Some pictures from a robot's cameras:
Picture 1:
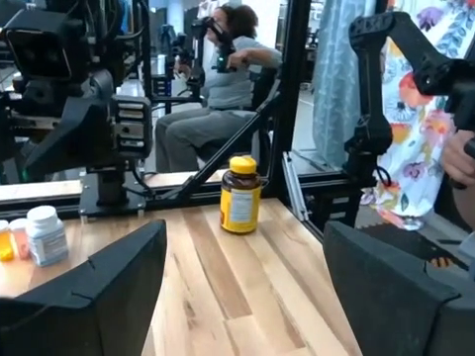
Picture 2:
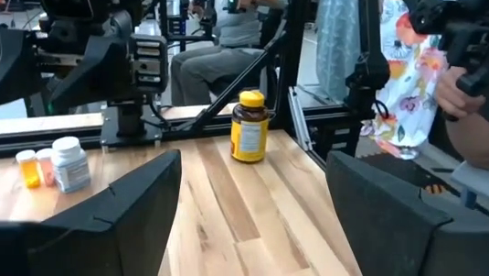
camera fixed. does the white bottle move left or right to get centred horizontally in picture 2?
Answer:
right
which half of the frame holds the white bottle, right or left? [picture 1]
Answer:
left
